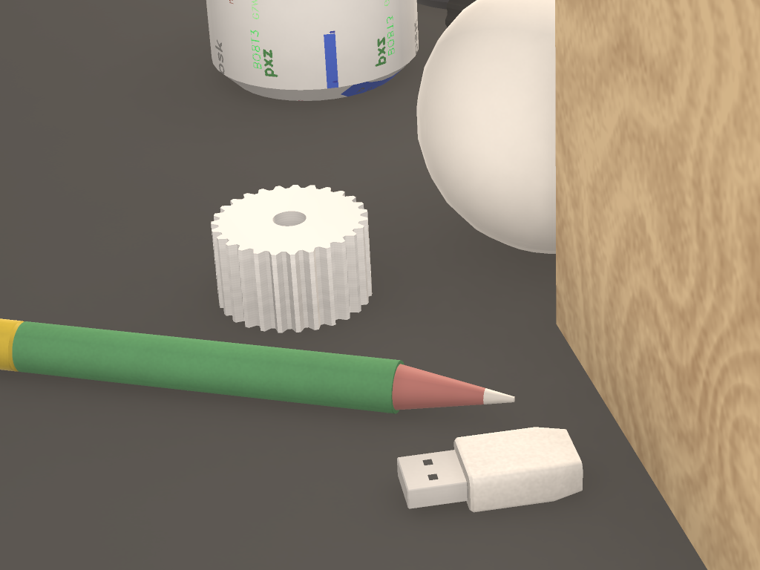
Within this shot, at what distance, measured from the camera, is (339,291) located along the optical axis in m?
0.431

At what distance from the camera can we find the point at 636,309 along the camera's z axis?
0.366 metres

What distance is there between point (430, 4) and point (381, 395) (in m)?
0.251

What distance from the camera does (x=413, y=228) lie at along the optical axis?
0.475 meters

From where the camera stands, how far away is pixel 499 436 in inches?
14.68

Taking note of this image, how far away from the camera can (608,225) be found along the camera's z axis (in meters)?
0.376

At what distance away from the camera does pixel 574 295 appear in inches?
16.14

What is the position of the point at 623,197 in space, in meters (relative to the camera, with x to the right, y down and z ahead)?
(0.047, -0.017, 0.364)

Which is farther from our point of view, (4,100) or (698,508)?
(4,100)

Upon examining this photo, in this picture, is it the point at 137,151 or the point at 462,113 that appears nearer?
the point at 462,113

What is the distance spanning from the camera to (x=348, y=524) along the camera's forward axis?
36.4cm

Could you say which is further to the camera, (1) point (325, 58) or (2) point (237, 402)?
(1) point (325, 58)

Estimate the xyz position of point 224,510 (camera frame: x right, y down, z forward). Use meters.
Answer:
(-0.031, 0.045, 0.370)

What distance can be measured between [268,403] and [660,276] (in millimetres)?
98

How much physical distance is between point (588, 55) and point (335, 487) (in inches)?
3.95

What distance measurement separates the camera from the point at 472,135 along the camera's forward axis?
0.425 metres

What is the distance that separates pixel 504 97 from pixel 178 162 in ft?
0.421
